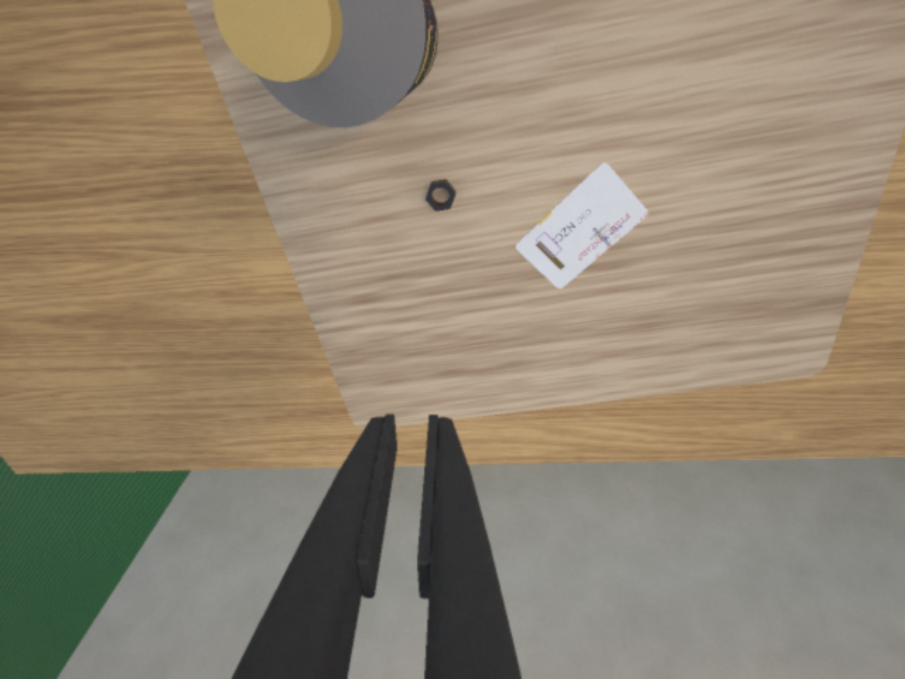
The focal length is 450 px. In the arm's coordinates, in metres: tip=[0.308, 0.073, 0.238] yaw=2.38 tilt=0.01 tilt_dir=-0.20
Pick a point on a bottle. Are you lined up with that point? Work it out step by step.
Bottle: at (313, 43)
Going straight down, the gripper lands at: (446, 176)
Error right in the image: about -0.029 m
Error up in the image: about 0.078 m
Image right, in the arm's axes = (cos(yaw), sin(yaw)) = (cos(2.38), sin(2.38)) = (-0.724, 0.690)
Image up, in the arm's axes = (-sin(yaw), cos(yaw)) = (-0.690, -0.724)
Move = error right * image right + error up * image up = -0.029 * (-0.724, 0.690) + 0.078 * (-0.690, -0.724) = (-0.033, -0.076) m
Goal = tip + move = (0.308, 0.073) + (-0.033, -0.076) = (0.275, -0.003) m
Length of the move = sqrt((-0.033)^2 + (-0.076)^2) = 0.083 m
Lined up (within 0.02 m)? 0.083 >= 0.02, so no
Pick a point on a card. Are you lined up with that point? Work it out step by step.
Card: at (583, 227)
Going straight down, the gripper lands at: (446, 176)
Error right in the image: about 0.103 m
Error up in the image: about -0.036 m
Image right, in the arm's axes = (cos(yaw), sin(yaw)) = (cos(2.38), sin(2.38)) = (-0.724, 0.690)
Image up, in the arm's axes = (-sin(yaw), cos(yaw)) = (-0.690, -0.724)
Move = error right * image right + error up * image up = 0.103 * (-0.724, 0.690) + (-0.036) * (-0.690, -0.724) = (-0.050, 0.097) m
Goal = tip + move = (0.308, 0.073) + (-0.050, 0.097) = (0.258, 0.170) m
Length of the move = sqrt((-0.050)^2 + 0.097^2) = 0.109 m
Lined up (within 0.02 m)? 0.109 >= 0.02, so no
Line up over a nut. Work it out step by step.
Nut: at (437, 204)
Going straight down, the gripper lands at: (446, 176)
Error right in the image: about -0.006 m
Error up in the image: about -0.018 m
Image right, in the arm's axes = (cos(yaw), sin(yaw)) = (cos(2.38), sin(2.38)) = (-0.724, 0.690)
Image up, in the arm's axes = (-sin(yaw), cos(yaw)) = (-0.690, -0.724)
Move = error right * image right + error up * image up = -0.006 * (-0.724, 0.690) + (-0.018) * (-0.690, -0.724) = (0.017, 0.009) m
Goal = tip + move = (0.308, 0.073) + (0.017, 0.009) = (0.325, 0.082) m
Length of the move = sqrt(0.017^2 + 0.009^2) = 0.019 m
Lined up before moving (within 0.02 m)? 0.019 < 0.02, so yes
